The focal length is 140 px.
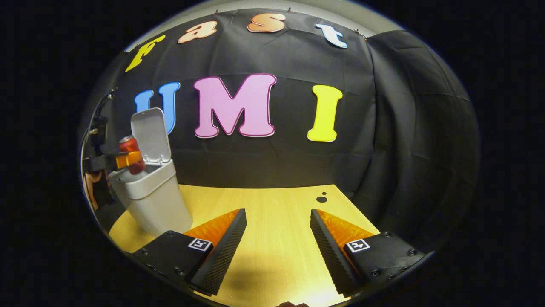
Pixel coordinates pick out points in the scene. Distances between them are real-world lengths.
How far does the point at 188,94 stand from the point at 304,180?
29.29 inches

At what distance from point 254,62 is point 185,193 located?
0.788m

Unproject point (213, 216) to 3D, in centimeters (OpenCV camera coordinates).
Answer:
(-23.9, 26.3, 45.1)

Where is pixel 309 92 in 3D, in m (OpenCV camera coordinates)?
(0.156, -0.322, 0.512)

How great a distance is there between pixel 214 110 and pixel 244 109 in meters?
0.123

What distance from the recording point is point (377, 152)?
0.632m

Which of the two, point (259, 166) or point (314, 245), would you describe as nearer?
point (314, 245)

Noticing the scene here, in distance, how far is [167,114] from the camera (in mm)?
454

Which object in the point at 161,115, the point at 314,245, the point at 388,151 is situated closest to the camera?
the point at 161,115

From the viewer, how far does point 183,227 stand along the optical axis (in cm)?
32.0

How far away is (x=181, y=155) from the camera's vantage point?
55.3cm

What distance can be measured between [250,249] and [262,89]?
2.110ft

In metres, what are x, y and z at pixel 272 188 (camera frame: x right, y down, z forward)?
(-0.007, 0.186, 0.704)

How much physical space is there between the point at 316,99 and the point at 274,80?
20.5 centimetres

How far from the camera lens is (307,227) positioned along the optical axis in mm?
422

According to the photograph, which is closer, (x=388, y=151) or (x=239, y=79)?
(x=239, y=79)

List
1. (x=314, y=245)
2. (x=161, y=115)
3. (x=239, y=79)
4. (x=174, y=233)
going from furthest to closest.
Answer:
(x=239, y=79)
(x=314, y=245)
(x=161, y=115)
(x=174, y=233)

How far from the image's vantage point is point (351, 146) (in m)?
0.648

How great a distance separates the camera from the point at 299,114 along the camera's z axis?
0.540m

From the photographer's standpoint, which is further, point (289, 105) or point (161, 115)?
point (289, 105)

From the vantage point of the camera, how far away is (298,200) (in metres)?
0.599

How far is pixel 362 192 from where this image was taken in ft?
2.393

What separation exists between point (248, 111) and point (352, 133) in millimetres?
529
